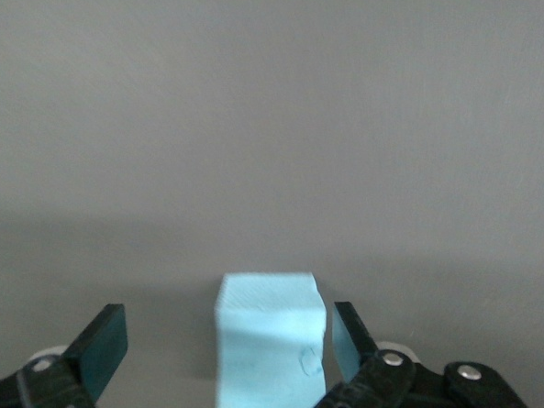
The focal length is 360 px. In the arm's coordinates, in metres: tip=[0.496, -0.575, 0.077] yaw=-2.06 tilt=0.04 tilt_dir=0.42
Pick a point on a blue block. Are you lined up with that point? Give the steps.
Blue block: at (263, 339)
Spot straight below the gripper: (239, 289)
Error right in the image ≈ 0.014 m
Error up in the image ≈ -0.022 m
Image right, in the arm's axes = (cos(yaw), sin(yaw)) = (cos(-2.06), sin(-2.06)) = (-0.470, -0.883)
Image up, in the arm's axes = (-sin(yaw), cos(yaw)) = (0.883, -0.470)
Move = error right × image right + error up × image up = 0.014 × (-0.470, -0.883) + (-0.022) × (0.883, -0.470) = (-0.026, -0.002) m
Goal = tip + move = (0.496, -0.575) + (-0.026, -0.002) = (0.470, -0.577) m
Length of the move = √((-0.026)² + (-0.002)²) = 0.026 m
Lined up (within 0.02 m)? 0.026 ≥ 0.02, so no
